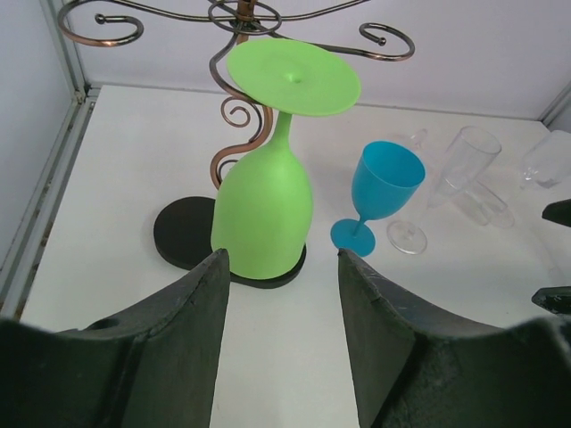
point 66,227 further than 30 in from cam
no

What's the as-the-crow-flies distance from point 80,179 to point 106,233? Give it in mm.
118 mm

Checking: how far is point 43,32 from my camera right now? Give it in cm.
59.3 cm

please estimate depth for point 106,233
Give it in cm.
48.7 cm

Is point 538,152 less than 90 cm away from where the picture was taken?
yes

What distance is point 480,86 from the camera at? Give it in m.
0.863 m

